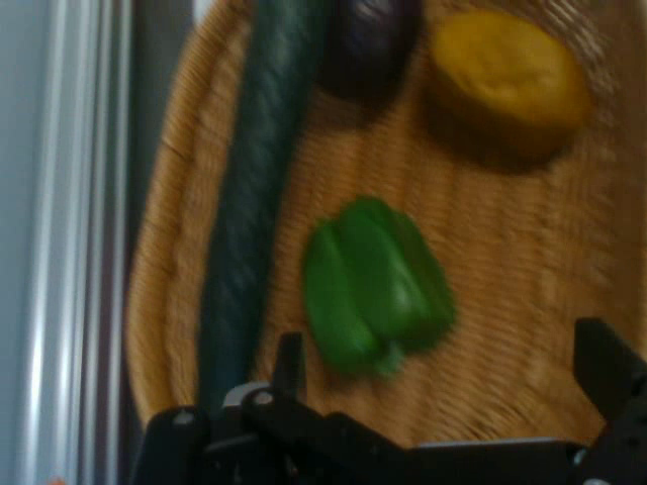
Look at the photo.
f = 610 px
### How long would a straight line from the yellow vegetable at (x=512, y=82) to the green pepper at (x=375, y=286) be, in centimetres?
12 centimetres

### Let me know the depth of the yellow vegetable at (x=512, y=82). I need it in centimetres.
30 centimetres

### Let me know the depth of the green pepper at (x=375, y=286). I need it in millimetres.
302 millimetres

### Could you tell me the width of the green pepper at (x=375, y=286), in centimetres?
8 centimetres

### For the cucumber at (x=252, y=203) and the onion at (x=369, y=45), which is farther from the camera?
the onion

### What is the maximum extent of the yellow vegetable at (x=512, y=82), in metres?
0.09 metres

